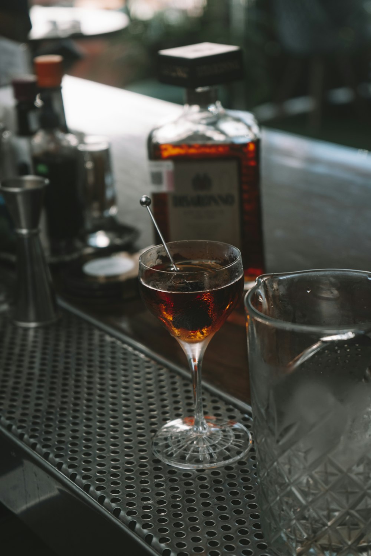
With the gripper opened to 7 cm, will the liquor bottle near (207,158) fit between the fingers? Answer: No.
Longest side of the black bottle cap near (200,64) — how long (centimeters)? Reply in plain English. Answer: Around 7.0 cm, longest side.
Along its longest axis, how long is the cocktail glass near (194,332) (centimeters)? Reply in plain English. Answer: I'd guess 15.2 cm.
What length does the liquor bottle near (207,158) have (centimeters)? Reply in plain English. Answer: It's 20.6 cm long.
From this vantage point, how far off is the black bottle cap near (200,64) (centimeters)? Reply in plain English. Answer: About 88.9 cm.
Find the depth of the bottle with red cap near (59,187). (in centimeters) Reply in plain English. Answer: Depth: 97.7 cm.
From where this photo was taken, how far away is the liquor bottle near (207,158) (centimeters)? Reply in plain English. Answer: That's 90.7 cm.
